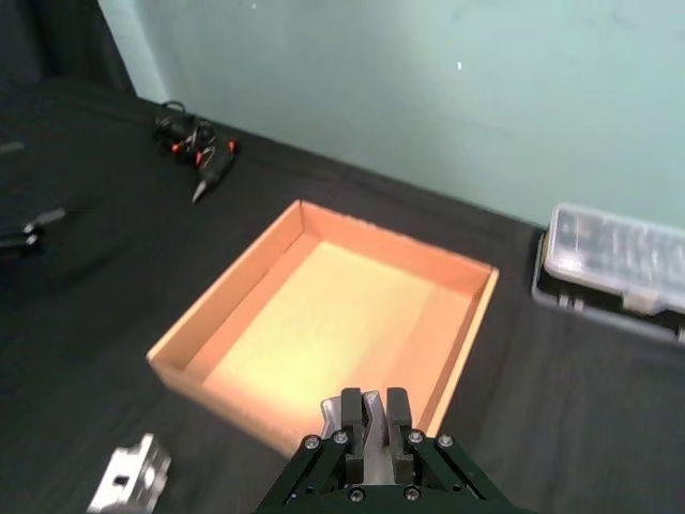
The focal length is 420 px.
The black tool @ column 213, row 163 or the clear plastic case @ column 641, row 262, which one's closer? the clear plastic case
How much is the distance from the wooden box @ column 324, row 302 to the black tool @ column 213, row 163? roughly 23.6 cm
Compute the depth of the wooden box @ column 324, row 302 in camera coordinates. roughly 37.9 cm
